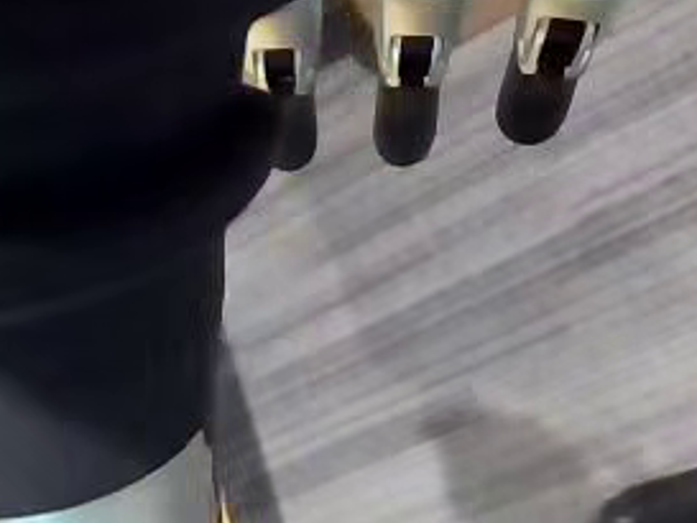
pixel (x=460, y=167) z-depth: 67.0 centimeters
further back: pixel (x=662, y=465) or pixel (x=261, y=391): pixel (x=261, y=391)
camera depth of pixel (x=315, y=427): 65.3 centimeters
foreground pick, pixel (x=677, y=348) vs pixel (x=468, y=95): pixel (x=677, y=348)
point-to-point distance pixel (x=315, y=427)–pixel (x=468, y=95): 31.1 centimeters
